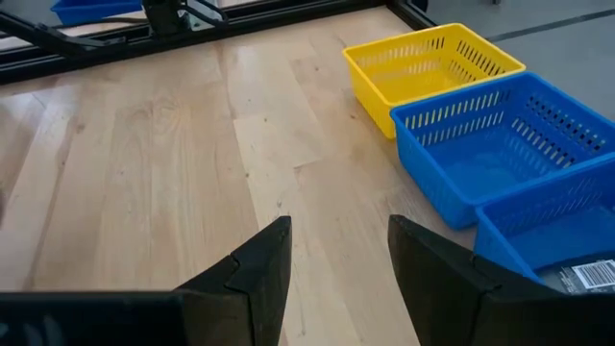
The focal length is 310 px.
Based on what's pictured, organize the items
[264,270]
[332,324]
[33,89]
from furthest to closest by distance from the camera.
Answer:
[33,89] → [332,324] → [264,270]

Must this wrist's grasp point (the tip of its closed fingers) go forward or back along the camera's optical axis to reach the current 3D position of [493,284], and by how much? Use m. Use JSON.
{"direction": "back", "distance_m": 0.049}

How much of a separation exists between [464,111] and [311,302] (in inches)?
8.88

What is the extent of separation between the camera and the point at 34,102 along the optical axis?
0.421 m

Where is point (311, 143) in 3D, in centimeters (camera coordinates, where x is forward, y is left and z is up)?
(33.3, -0.3, 3.3)

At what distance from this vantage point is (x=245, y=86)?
410 millimetres

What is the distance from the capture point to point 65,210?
0.974ft

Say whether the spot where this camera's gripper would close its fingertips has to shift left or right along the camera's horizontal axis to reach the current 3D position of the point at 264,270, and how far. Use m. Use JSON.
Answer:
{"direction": "left", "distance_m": 0.020}

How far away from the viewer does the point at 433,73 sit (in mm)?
390

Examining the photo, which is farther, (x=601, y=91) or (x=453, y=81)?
(x=601, y=91)

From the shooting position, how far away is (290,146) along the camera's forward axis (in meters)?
0.333

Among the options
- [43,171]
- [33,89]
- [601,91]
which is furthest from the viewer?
[601,91]

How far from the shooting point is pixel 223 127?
1.182 feet

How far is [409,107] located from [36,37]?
507 millimetres

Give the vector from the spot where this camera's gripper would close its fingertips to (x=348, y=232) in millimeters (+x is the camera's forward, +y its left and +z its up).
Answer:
(154, -23, -30)

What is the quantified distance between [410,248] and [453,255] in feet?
0.047

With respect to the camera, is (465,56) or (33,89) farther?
(33,89)

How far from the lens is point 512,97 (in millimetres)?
305

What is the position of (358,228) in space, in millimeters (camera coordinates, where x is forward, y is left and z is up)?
(265, -43, -46)

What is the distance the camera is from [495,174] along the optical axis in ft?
0.954

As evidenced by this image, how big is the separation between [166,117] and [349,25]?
31.9 cm

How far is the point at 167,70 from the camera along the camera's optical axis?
0.450 m

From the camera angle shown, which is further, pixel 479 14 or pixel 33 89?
pixel 479 14

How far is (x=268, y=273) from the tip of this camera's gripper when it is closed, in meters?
0.044

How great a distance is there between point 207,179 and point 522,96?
32.1cm

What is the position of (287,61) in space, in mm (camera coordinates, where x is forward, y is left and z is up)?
(443, 30, 162)

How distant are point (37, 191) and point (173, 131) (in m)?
0.146
